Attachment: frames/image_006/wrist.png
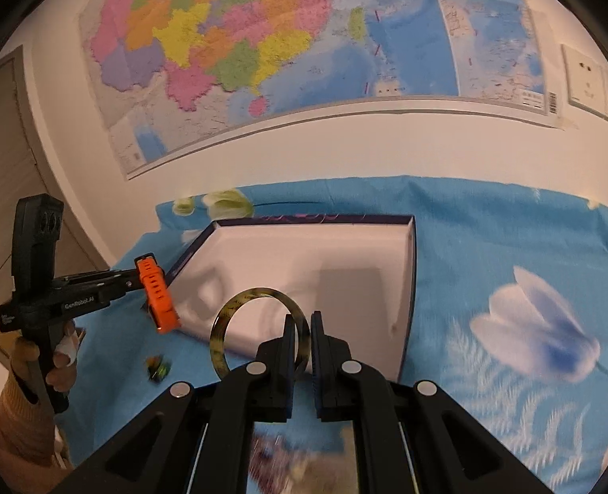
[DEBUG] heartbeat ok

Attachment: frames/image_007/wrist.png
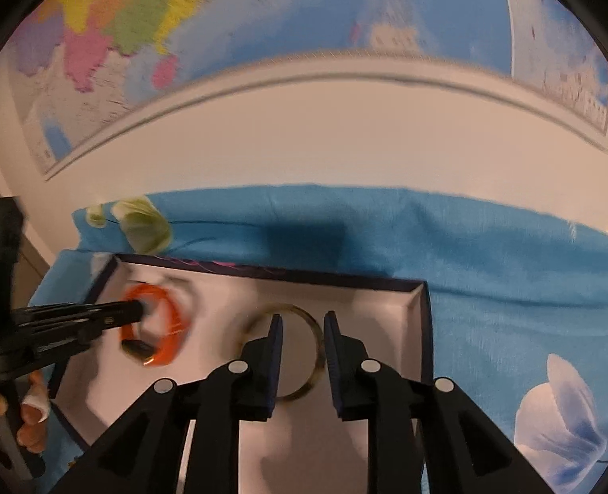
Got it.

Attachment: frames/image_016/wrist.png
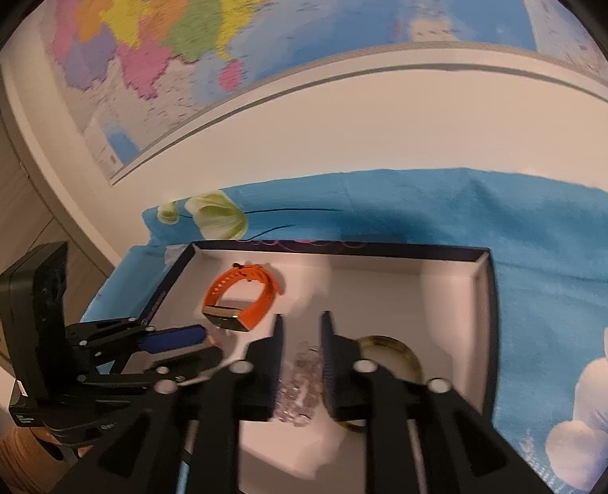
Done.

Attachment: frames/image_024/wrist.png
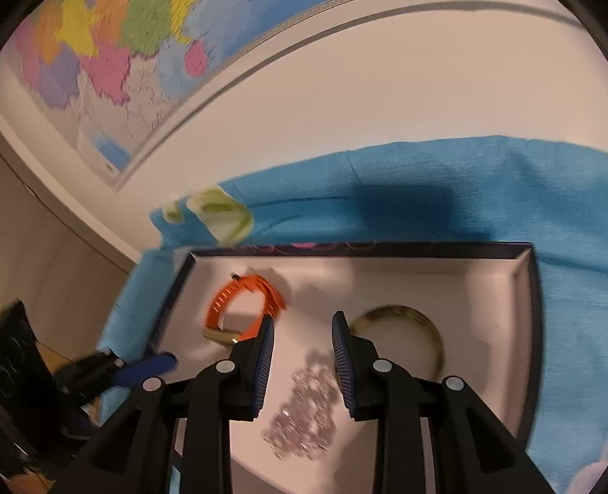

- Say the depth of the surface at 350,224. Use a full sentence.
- In this image, the depth of the surface at 350,224 is roughly 20.5 cm.
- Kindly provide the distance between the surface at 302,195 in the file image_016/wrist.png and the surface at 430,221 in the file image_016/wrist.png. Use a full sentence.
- A string stretched from the surface at 302,195 in the file image_016/wrist.png to the surface at 430,221 in the file image_016/wrist.png would measure 13.0 cm.
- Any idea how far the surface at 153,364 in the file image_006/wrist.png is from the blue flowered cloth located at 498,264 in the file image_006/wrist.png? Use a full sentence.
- In the real scene, the surface at 153,364 in the file image_006/wrist.png and the blue flowered cloth located at 498,264 in the file image_006/wrist.png are separated by 38.7 cm, point to point.
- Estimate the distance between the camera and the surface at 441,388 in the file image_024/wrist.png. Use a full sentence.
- From where the picture was taken, the surface at 441,388 in the file image_024/wrist.png is about 6.2 cm away.
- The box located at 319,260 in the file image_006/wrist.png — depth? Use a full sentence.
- Along the camera's viewing axis, the box located at 319,260 in the file image_006/wrist.png is 27.9 cm out.
